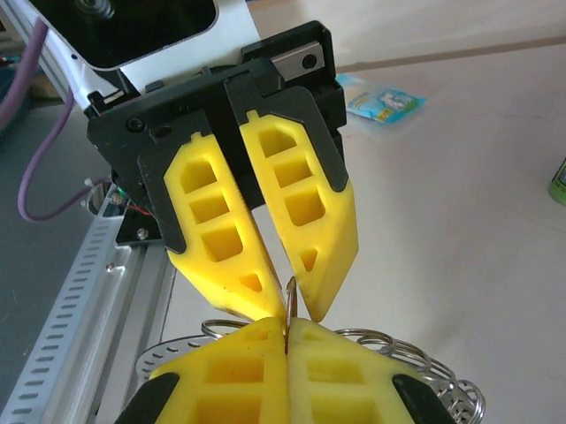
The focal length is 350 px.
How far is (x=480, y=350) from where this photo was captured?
28.2 cm

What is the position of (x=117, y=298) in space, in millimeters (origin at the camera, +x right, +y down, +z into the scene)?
(-174, 91, 366)

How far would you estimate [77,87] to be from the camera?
0.346 meters

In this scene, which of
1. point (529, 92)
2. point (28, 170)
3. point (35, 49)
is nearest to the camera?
point (35, 49)

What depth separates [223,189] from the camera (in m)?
0.105

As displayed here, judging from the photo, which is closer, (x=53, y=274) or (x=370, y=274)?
(x=370, y=274)

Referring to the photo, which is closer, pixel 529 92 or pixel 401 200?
pixel 401 200

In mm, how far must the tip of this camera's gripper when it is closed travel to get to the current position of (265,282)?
16

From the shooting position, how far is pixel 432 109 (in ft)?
1.702

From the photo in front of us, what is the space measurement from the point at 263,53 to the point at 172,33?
0.134 feet

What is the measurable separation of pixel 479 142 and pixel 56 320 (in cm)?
54.5

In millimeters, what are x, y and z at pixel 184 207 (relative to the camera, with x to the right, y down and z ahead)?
(-29, -1, 104)

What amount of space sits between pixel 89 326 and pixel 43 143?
194 millimetres

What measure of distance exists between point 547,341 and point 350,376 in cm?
29.9

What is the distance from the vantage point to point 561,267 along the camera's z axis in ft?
1.054

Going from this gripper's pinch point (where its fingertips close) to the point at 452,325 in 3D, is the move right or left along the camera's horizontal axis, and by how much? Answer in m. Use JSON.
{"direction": "right", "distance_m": 0.147}

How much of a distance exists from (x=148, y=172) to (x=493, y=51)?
0.739 meters

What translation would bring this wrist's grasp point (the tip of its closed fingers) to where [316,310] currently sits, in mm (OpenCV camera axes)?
(8, -7, 1)

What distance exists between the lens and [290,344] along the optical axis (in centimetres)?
7.5

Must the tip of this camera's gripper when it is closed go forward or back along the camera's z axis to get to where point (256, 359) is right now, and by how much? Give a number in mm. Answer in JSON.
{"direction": "back", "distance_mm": 23}

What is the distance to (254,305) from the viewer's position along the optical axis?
93mm

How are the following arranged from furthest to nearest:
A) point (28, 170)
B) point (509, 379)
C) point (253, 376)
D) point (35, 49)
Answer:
point (28, 170), point (35, 49), point (509, 379), point (253, 376)

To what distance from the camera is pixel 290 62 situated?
0.447ft

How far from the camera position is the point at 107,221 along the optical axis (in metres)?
0.448

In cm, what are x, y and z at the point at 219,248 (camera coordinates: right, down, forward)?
(-1.9, 1.1, 10.5)

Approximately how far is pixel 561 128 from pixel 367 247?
1.068ft
